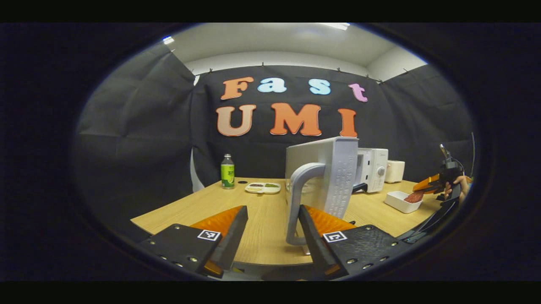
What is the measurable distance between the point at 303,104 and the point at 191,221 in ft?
3.23

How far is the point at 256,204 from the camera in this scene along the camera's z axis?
445mm

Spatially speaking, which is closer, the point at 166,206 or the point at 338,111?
the point at 166,206

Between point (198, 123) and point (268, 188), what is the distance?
2.769 ft

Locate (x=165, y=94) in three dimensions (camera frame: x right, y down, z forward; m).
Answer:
(-0.739, -0.482, 0.649)

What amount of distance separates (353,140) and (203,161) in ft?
3.57

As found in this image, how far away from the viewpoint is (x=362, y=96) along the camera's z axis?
2.699 ft

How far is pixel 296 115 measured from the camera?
91.0 centimetres

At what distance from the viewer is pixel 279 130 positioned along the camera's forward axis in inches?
36.50

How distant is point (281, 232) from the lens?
263 millimetres

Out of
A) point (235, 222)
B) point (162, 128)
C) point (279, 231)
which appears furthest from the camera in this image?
point (162, 128)

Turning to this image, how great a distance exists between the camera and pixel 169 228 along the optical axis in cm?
6.4

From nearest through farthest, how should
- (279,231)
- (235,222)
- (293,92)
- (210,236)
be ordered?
(210,236), (235,222), (279,231), (293,92)

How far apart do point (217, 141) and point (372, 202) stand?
3.459 feet

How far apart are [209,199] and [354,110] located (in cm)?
111.4

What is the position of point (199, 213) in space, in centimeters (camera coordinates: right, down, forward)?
(-20.6, 19.3, 32.2)

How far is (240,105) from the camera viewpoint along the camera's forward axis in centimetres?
96.5

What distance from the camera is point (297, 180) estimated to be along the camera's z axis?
137 mm

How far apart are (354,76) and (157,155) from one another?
1646 mm

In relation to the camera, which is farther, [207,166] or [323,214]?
[207,166]

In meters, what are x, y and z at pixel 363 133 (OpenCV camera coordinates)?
(0.686, -0.181, 0.818)

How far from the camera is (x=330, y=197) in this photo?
0.13m

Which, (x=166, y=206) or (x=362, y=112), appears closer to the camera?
(x=166, y=206)
